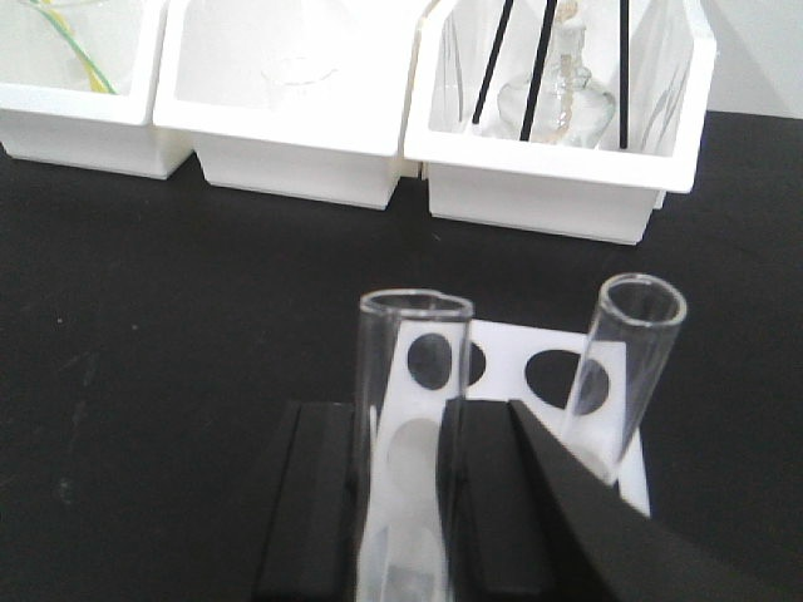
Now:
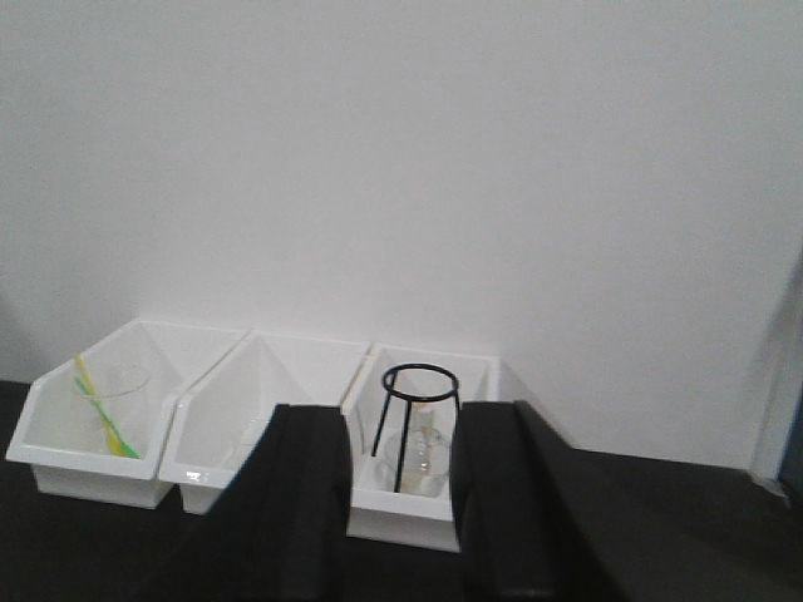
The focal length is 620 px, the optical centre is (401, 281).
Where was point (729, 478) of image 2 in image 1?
out of view
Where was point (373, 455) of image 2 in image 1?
[475, 122]
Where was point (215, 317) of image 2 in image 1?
out of view
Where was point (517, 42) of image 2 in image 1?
out of view
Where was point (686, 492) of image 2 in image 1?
out of view
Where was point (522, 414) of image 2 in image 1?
on the gripper
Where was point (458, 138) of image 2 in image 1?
out of view
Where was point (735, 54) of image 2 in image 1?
out of view
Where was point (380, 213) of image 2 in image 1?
out of view
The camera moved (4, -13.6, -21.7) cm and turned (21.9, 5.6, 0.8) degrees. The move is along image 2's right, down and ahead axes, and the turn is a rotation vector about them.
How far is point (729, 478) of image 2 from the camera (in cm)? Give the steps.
In image 1: out of view, so can't triangulate
Estimated depth ≈ 74.8 cm
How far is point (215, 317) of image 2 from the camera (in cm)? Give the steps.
In image 1: out of view, so can't triangulate
Estimated depth ≈ 79.1 cm
